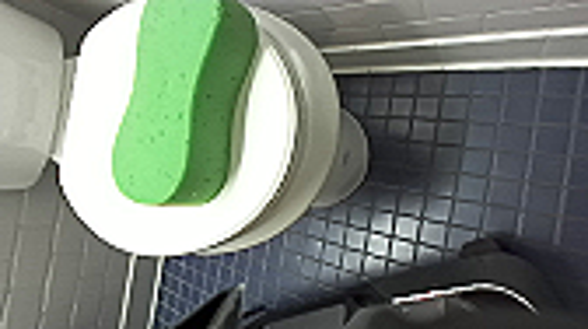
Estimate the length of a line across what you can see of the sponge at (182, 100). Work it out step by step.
True size: about 10.6 cm
Edges: (133, 90), (232, 111)
Size in the image = sqrt((232 - 133)^2 + (111 - 90)^2) = 101 px
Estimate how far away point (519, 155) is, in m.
0.558
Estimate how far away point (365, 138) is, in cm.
68.9
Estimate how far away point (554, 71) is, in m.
0.543
